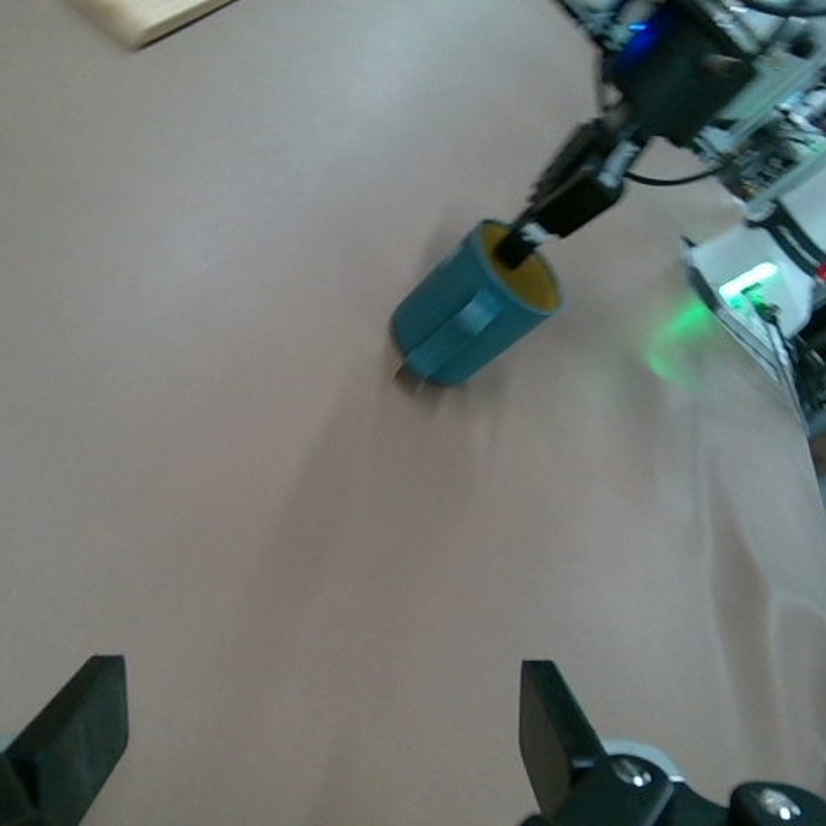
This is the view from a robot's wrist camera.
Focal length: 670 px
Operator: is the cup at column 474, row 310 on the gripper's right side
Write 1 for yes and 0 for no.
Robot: 1
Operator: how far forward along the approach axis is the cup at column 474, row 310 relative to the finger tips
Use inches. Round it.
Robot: 11 in
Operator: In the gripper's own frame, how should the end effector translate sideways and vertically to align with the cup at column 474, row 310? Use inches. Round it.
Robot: 3 in right, then 4 in up
